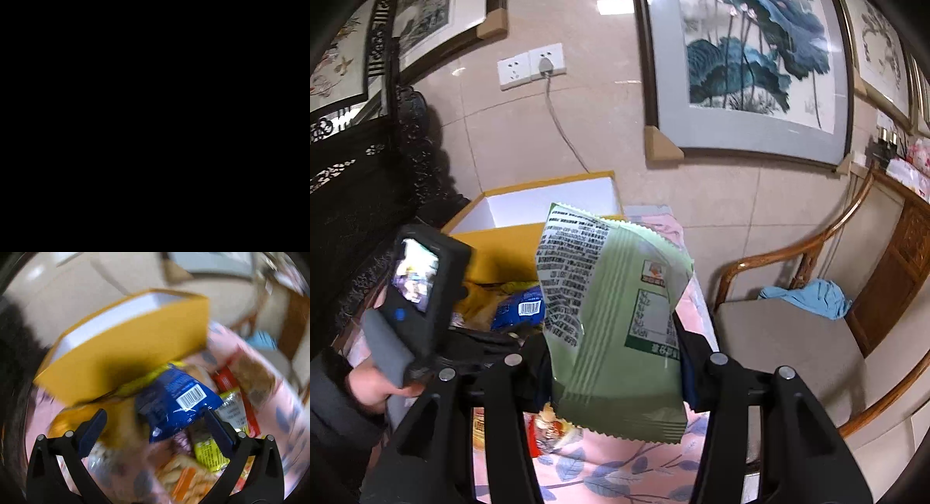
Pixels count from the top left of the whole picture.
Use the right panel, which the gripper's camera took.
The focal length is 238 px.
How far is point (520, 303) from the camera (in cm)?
27.3
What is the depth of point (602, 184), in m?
0.509
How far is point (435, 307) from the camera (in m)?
0.119
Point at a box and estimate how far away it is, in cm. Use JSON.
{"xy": [542, 210], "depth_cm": 53.7}
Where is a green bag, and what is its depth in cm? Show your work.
Location: (616, 322)
Endpoints: (543, 319), (674, 325)
Size in pixels = sqrt((674 - 543)^2 + (325 - 319)^2) = 131 px
Physical size ≈ 5.2 cm
Depth = focal length * physical size / size in pixels = 238 * 5.2 / 131 = 9.4 cm
